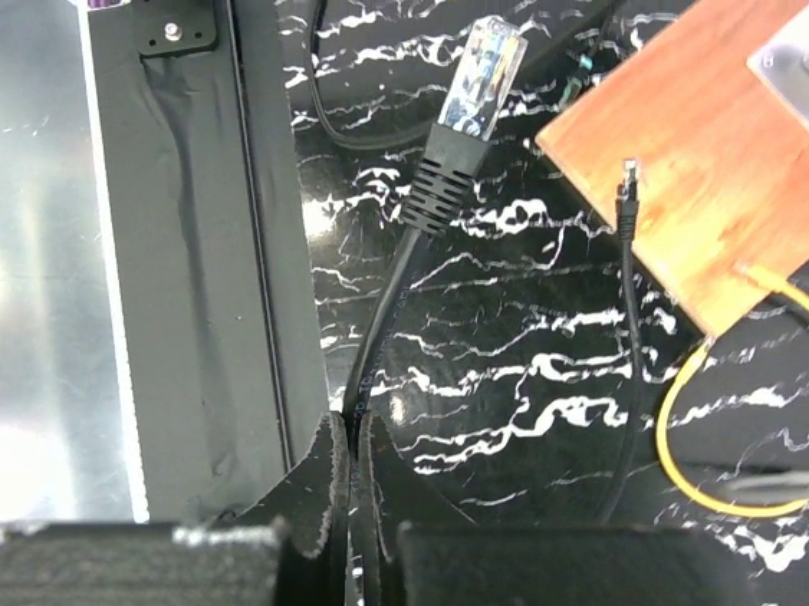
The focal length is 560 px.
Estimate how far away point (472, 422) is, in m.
0.463
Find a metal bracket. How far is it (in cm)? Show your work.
Pixel: (170, 28)
Edges: (134, 28), (216, 28)
Apparent size = 216 − 134 = 82 px
True size ≈ 7.1 cm
Distance = focal length × true size ÷ apparent size = 560 × 7.1 ÷ 82 = 48.5 cm
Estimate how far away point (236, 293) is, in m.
0.471
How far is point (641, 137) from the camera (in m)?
0.462
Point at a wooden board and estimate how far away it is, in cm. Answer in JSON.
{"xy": [724, 154], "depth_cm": 45.9}
